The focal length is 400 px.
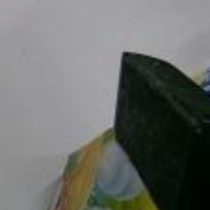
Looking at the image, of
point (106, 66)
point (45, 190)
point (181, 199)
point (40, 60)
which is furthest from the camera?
point (106, 66)

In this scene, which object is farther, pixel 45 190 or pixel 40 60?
pixel 40 60

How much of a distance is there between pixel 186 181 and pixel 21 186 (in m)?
0.157

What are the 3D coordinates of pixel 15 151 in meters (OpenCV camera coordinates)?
(-0.052, 0.028, 0.234)

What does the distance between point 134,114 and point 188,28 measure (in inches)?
11.82

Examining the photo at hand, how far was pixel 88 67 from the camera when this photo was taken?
29.9 cm

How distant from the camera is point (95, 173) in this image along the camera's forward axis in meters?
0.180

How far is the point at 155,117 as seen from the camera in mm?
94

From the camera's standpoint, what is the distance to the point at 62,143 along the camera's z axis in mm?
255

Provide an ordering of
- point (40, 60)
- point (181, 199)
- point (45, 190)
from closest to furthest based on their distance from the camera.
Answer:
point (181, 199) < point (45, 190) < point (40, 60)

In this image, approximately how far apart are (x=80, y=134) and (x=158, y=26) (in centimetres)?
14.6

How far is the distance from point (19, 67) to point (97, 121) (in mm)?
63

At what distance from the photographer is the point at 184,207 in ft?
0.285

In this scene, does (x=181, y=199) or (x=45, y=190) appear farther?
(x=45, y=190)

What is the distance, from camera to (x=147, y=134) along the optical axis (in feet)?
0.319

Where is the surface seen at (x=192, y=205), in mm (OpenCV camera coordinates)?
(16, 19, 87)

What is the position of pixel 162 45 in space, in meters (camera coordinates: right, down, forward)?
(0.045, -0.050, 0.357)

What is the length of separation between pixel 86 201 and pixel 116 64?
160mm

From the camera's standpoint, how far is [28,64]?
0.892 feet

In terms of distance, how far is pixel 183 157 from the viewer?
8.4 centimetres

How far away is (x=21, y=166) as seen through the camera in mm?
231
